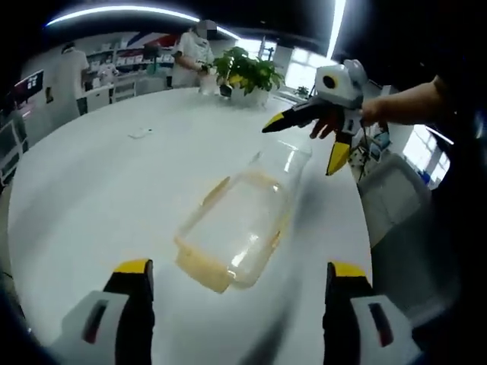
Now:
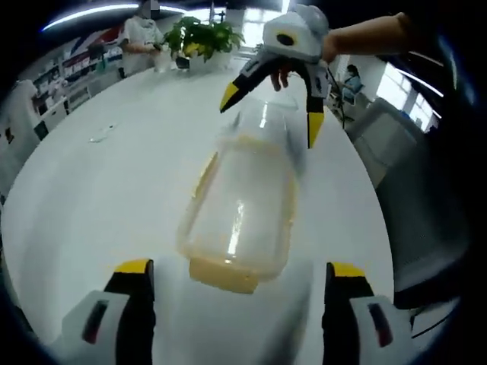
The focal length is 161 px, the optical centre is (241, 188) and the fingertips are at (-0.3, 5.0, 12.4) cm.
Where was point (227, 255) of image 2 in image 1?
[213, 256]
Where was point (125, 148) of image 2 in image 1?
[157, 152]
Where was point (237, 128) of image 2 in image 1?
[256, 162]
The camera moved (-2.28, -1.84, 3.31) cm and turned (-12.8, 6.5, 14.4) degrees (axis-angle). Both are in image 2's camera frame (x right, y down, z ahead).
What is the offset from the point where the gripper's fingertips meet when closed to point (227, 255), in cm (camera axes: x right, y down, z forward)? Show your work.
Match in image 1: (213, 256)
Lens distortion: small
Corrected for the turn = (213, 256) rotated by (12.8, -6.5, -14.4) degrees = (209, 225)
Shift in y = 225 - 255 = -30 px
Pixels from centre = 225 - 188 = 37 px
Depth = (focal length * move down - pixels from centre * move ahead) / shift = (161 * (-1.84) - 37 * 3.31) / (-30) = (-296.24 - 122.47) / (-30) = -418.71 / (-30) = 14.0 cm
Right of the camera ~ -1.3 cm
Down from the camera ~ 6.1 cm
From the fingertips = (right, down, depth) - fingertips = (-1.3, 6.1, 14.0) - (-0.3, 5.0, 12.4) = (-1.0, 1.1, 1.6) cm
Between the fingers? maybe
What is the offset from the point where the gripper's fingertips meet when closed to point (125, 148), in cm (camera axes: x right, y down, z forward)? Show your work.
Match in image 1: (157, 152)
Lens distortion: too large to triangulate
Depth by eye ~ 22.6 cm
Right of the camera ~ -20.6 cm
Down from the camera ~ -7.2 cm
From the fingertips = (right, down, depth) - fingertips = (-20.6, -7.2, 22.6) - (-0.3, 5.0, 12.4) = (-20.3, -12.2, 10.2) cm
Between the fingers? no
